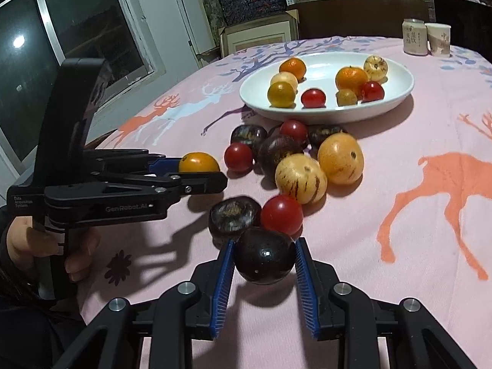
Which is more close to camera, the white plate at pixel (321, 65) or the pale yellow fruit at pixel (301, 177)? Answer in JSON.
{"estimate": "pale yellow fruit"}
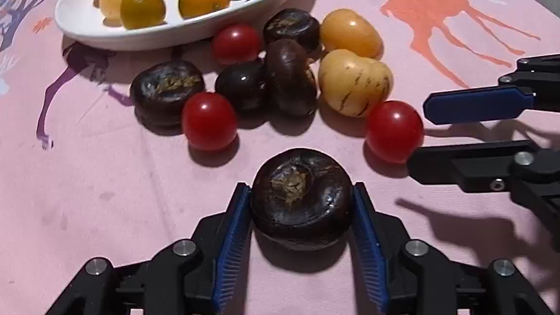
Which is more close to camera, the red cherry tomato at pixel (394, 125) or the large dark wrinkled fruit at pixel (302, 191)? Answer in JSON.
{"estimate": "large dark wrinkled fruit"}
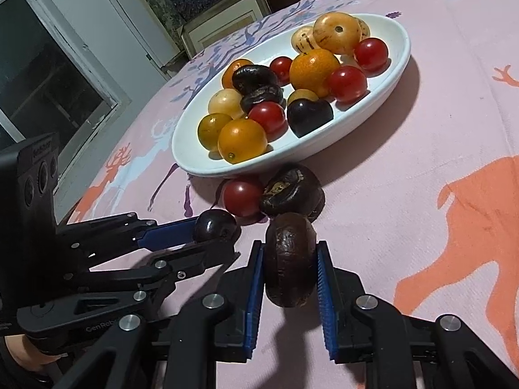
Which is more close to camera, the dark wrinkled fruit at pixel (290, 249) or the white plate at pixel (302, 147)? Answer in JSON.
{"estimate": "dark wrinkled fruit"}
